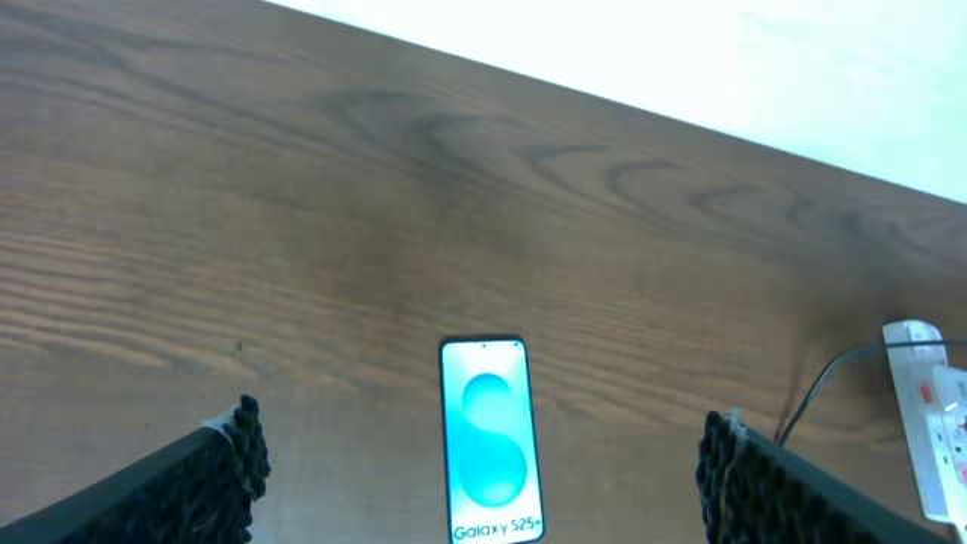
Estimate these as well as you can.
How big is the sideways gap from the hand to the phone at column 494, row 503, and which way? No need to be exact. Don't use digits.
Right by six millimetres
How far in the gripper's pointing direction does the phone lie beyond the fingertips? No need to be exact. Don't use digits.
One hundred eighty-nine millimetres
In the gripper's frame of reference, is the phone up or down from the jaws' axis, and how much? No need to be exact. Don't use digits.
Down by two hundred fifty-four millimetres
